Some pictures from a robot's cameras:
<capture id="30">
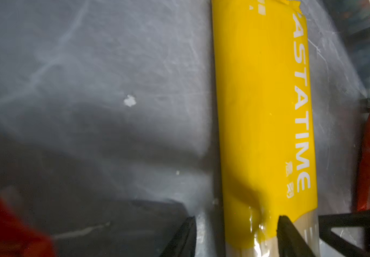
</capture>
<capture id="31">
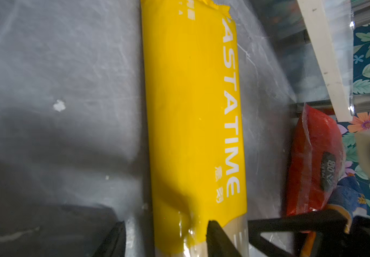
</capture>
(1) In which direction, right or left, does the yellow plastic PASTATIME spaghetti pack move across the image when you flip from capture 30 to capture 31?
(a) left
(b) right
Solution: (a) left
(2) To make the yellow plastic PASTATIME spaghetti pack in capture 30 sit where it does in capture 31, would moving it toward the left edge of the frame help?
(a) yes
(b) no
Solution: (a) yes
